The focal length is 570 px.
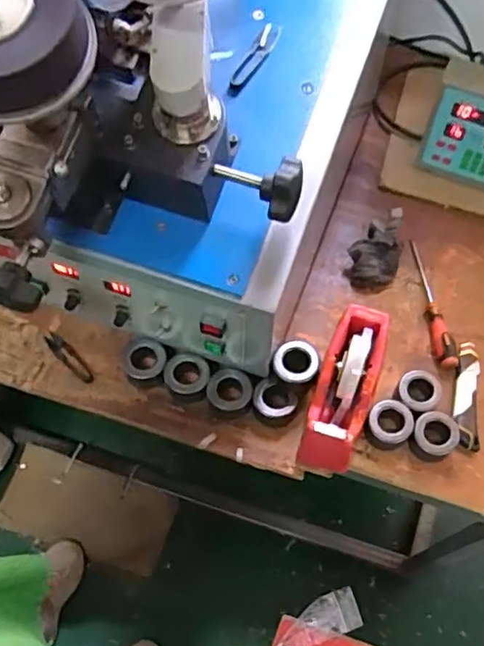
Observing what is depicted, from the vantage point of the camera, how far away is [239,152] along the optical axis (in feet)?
2.405

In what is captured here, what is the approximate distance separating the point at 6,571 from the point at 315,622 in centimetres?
40.5

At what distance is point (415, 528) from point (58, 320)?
94.3 centimetres

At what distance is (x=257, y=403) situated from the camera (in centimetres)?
75.8

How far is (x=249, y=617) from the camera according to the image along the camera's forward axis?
119.0 cm

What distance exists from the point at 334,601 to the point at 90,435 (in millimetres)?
919

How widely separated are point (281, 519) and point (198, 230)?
2.710 ft

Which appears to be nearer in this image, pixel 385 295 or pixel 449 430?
pixel 449 430

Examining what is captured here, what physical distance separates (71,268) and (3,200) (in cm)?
17.2

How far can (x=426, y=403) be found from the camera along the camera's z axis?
75.0cm

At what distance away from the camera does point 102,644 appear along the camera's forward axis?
118.8 cm

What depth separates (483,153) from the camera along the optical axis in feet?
3.052

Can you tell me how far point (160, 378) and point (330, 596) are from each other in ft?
1.214

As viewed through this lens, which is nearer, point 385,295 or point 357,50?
point 357,50

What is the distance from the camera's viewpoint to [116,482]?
1344 mm

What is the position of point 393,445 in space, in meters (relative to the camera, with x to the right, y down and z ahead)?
(0.207, 0.168, 0.750)

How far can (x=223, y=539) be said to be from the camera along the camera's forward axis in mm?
1273

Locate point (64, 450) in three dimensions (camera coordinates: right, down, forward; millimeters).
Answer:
(-427, 315, 1383)

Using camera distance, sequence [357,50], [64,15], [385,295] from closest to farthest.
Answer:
[64,15] < [357,50] < [385,295]

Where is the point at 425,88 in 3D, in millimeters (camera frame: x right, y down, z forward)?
(314, -378, 1067)

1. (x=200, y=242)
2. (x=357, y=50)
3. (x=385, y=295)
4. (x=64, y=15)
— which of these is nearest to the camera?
(x=64, y=15)

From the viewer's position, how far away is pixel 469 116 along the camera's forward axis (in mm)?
901
